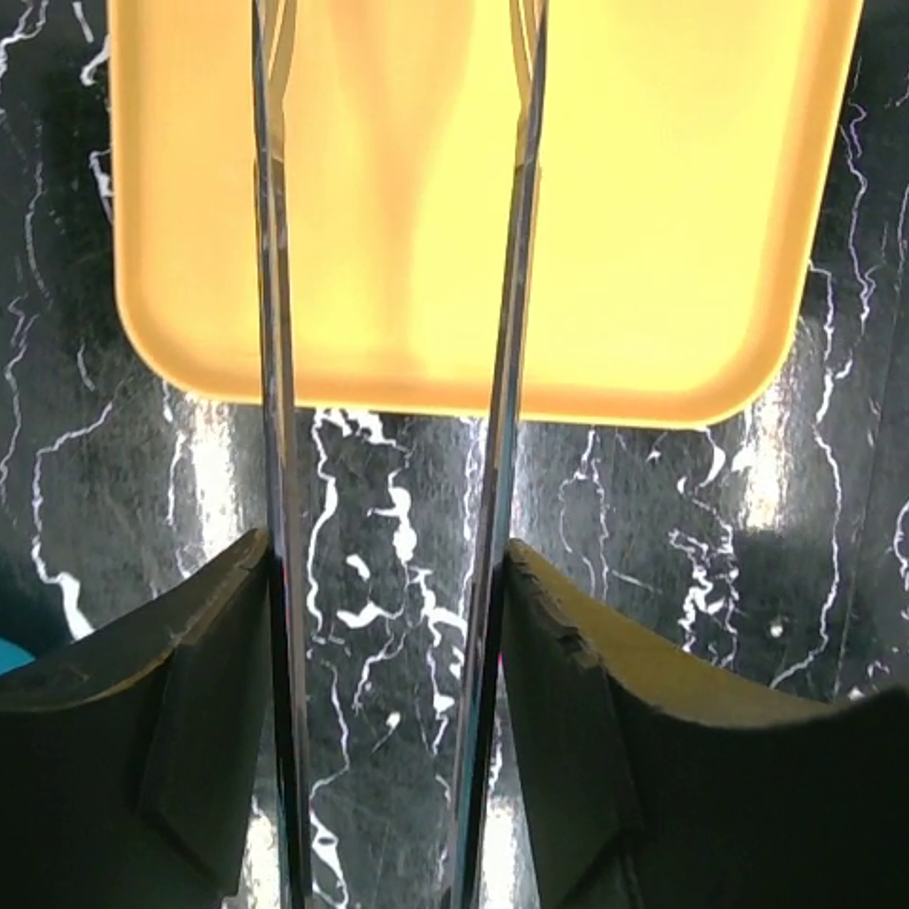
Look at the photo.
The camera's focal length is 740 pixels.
I need to line up with the orange tray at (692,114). How far sideways?

9 centimeters right

find the forward offset of the orange tray from the fingertips along the tool axis

15 centimeters

